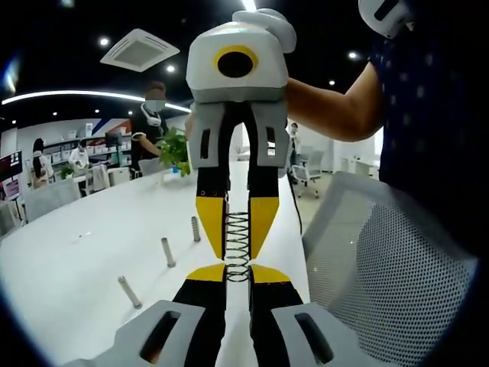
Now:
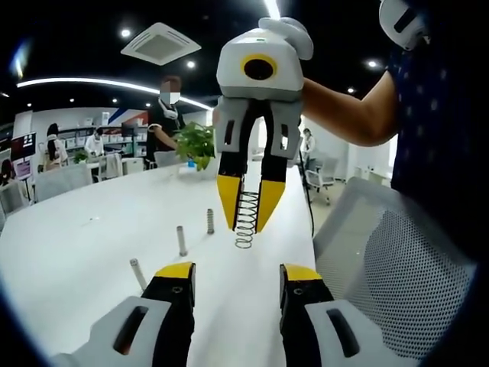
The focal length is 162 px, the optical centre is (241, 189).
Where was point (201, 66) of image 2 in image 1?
[181, 70]
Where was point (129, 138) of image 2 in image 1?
[113, 148]
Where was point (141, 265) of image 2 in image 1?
[129, 282]
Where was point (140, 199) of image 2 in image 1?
[126, 211]
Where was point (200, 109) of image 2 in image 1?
[183, 113]
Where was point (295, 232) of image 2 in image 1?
[283, 232]
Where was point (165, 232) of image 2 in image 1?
[152, 244]
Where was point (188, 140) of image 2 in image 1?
[170, 146]
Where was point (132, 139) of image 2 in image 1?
[117, 149]
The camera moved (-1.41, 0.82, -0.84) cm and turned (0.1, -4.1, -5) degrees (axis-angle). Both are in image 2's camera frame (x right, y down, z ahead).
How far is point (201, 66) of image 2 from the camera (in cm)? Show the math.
Match in image 1: (181, 70)
Lens distortion: too large to triangulate
Depth ≈ 280.7 cm
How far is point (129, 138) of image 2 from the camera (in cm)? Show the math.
Match in image 1: (113, 148)
Lens distortion: too large to triangulate
Depth ≈ 348.4 cm
